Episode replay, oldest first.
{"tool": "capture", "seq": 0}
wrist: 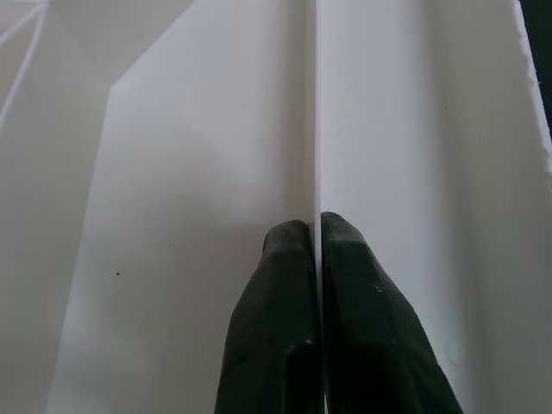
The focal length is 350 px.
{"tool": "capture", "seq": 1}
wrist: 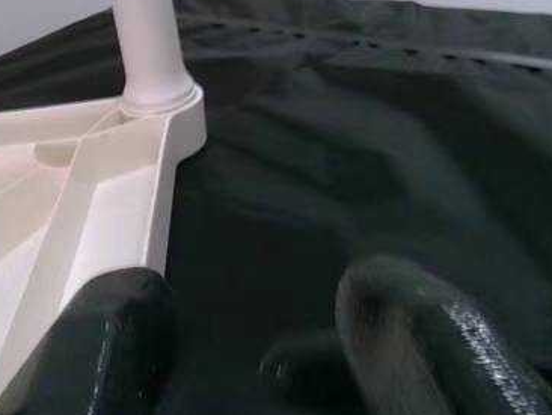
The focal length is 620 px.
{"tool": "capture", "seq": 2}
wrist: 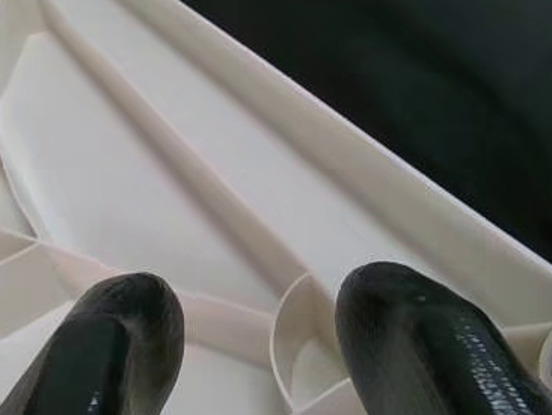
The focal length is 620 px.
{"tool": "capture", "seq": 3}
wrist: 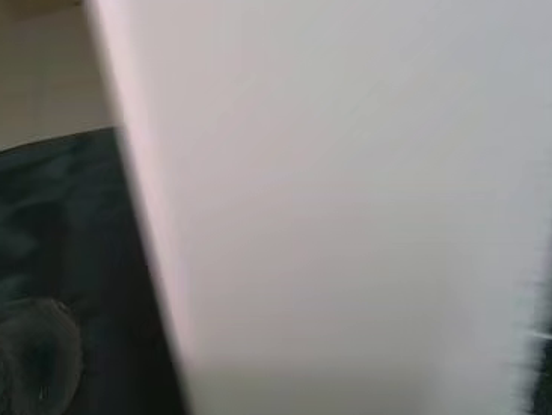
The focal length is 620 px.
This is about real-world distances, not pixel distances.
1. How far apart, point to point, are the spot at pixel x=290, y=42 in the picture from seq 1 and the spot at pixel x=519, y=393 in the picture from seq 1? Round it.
Around 21 inches, point to point.
